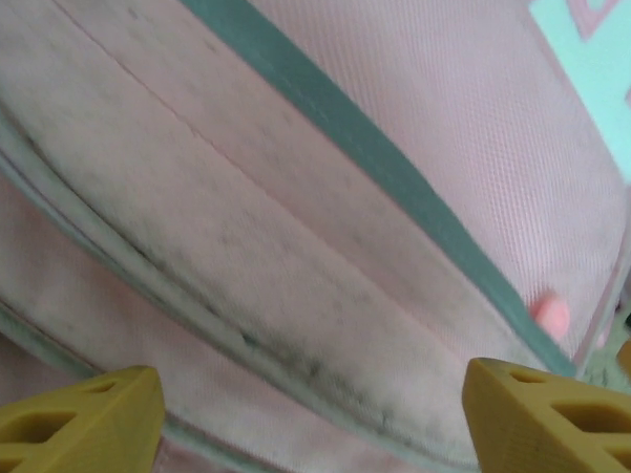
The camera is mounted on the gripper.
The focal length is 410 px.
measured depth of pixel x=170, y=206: 3.5 in
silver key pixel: not in this picture
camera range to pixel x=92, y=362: 3.7 in
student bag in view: true
